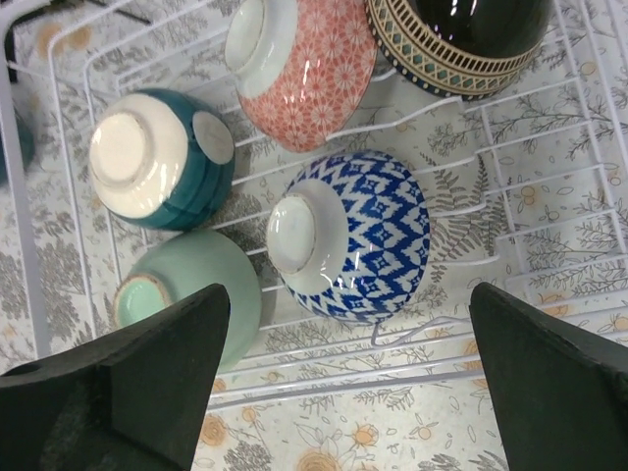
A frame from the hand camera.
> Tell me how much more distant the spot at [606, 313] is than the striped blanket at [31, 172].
Not in the image
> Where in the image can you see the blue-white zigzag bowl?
[363, 235]
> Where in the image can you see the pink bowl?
[310, 74]
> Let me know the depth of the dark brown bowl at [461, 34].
Approximately 21.3 cm
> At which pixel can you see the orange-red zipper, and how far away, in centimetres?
Orange-red zipper not found
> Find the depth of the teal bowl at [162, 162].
Approximately 30.7 cm
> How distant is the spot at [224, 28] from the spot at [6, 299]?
Approximately 37.4 cm
